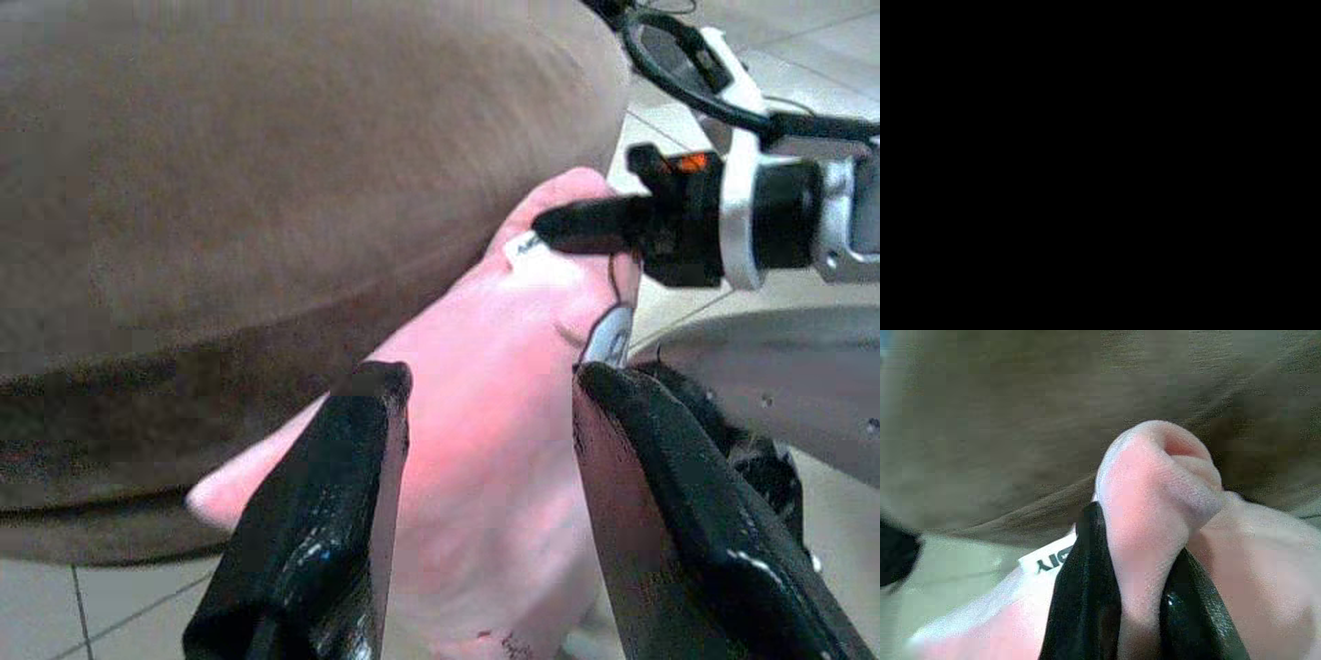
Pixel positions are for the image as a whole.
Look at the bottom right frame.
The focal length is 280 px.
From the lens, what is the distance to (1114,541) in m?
0.066

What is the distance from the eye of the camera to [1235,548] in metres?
0.109

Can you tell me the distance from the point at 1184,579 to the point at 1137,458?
3.1 cm

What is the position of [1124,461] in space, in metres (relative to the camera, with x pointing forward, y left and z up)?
(0.074, -0.007, 0.009)

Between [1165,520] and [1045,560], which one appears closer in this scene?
[1165,520]

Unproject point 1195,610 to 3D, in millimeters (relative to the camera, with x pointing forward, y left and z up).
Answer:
(61, -21, -25)

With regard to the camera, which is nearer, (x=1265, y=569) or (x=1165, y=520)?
(x=1165, y=520)

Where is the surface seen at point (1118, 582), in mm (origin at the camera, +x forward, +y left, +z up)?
(61, -4, -20)

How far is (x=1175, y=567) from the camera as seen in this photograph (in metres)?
0.065

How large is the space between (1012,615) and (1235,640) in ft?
0.317

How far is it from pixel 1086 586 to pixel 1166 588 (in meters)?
0.018

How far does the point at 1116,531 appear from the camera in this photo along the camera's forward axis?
67mm

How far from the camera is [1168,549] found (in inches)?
2.42

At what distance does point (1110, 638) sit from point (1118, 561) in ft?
0.051

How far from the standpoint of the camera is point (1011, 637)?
0.116m

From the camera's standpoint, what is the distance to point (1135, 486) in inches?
2.68

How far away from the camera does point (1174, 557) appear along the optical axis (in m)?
0.063

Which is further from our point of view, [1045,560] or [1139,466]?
[1045,560]

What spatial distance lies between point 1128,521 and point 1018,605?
0.085 metres

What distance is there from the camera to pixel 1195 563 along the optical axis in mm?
74

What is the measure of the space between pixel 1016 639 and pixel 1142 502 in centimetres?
8.9
